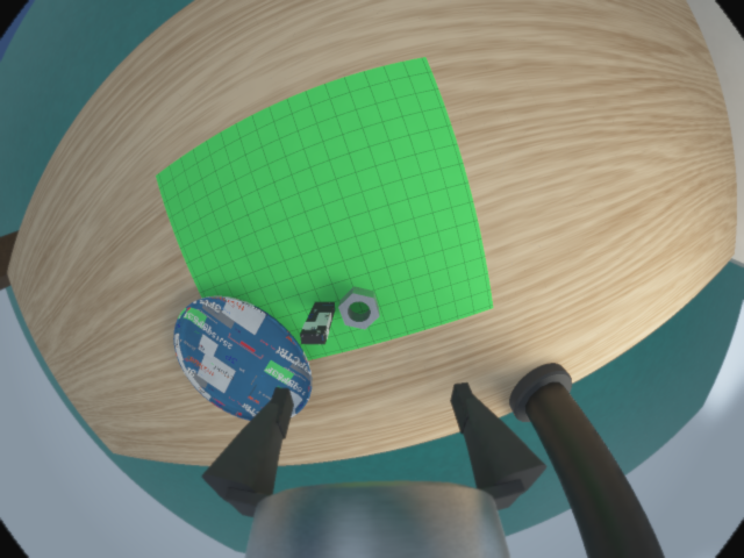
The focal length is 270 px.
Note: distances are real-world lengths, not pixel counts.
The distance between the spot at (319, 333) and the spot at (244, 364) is 14.4 cm.
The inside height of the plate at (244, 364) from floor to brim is 1.0 cm.
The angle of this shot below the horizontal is 70 degrees.
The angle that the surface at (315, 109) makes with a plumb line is 90 degrees.
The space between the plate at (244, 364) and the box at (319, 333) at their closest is 3.2 cm.
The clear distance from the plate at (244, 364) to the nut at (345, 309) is 5.4 cm.
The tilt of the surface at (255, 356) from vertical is 90 degrees.
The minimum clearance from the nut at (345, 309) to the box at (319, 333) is 0.6 cm.
